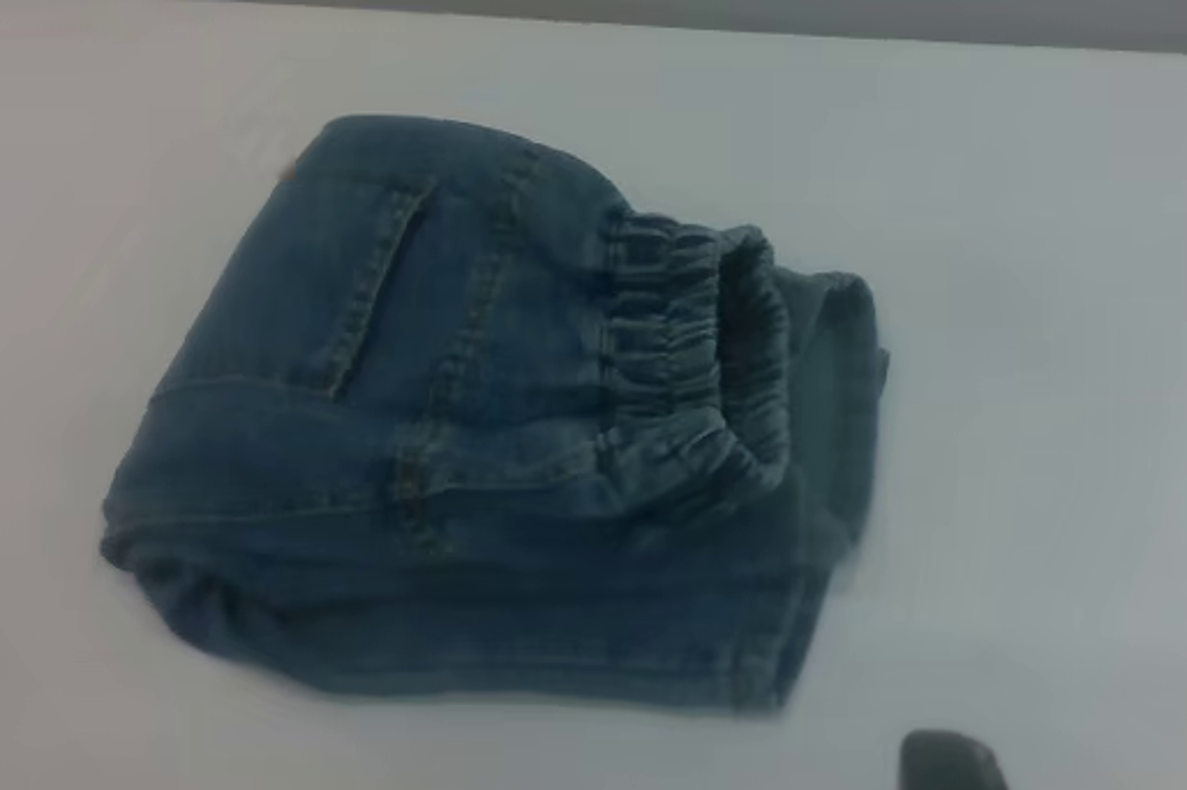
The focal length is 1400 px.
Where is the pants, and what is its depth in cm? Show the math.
Position in the image: (486, 414)
Opposite edges: (413, 693), (613, 187)
Apparent size = √((613 - 413)² + (693 - 187)²) = 544 px
True size ≈ 18.5 cm
Distance = focal length × true size / apparent size = 1400 × 18.5 / 544 = 47.6 cm
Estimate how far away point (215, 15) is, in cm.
79.1
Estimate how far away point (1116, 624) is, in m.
0.497
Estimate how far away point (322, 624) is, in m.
0.458
